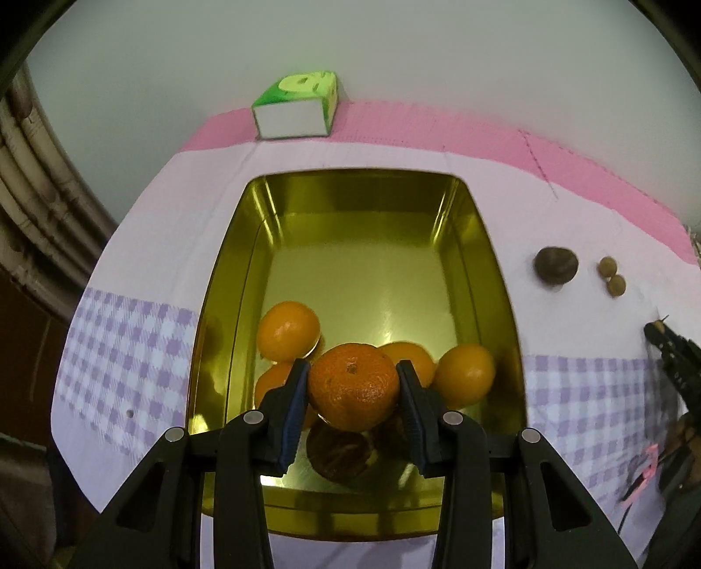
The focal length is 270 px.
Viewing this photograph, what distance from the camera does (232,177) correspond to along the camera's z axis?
10.67 inches

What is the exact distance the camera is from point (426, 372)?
13.9cm

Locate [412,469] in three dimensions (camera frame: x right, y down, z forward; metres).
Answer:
(0.038, 0.107, 0.138)

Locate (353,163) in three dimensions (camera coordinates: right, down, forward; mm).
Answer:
(2, -148, 276)

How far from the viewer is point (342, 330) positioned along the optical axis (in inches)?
7.18

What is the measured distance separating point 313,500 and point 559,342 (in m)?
0.218

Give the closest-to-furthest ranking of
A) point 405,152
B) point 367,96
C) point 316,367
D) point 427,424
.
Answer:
point 427,424
point 316,367
point 405,152
point 367,96

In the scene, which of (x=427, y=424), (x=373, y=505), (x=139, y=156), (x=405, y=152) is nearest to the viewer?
(x=427, y=424)

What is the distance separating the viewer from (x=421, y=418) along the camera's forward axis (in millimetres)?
79

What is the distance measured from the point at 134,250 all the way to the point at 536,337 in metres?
0.402

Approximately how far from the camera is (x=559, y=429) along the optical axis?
0.454 feet

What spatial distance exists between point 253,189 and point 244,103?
1.111 feet

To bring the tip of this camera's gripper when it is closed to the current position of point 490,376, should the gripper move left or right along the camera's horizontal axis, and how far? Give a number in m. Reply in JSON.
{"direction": "right", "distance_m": 0.078}

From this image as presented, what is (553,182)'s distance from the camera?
27.1 cm

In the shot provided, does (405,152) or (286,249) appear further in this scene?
(405,152)

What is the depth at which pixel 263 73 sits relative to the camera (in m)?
0.319

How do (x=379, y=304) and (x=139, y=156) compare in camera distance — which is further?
(x=139, y=156)

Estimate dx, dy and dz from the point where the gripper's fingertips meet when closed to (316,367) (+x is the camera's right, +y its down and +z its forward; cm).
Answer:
(-1.4, -0.5, -2.4)

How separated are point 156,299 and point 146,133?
1.737ft

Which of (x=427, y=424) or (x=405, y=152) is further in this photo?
(x=405, y=152)

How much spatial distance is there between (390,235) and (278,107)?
0.227m

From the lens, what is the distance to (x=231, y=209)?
243 millimetres

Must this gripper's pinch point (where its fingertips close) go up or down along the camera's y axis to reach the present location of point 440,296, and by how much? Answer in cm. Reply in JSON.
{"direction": "up", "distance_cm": 3.5}

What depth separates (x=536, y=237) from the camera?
223mm

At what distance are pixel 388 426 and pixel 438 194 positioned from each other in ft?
0.590

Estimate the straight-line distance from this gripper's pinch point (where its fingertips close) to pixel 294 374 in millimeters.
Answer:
36

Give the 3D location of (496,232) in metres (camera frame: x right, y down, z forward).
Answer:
(0.137, -0.060, 0.224)
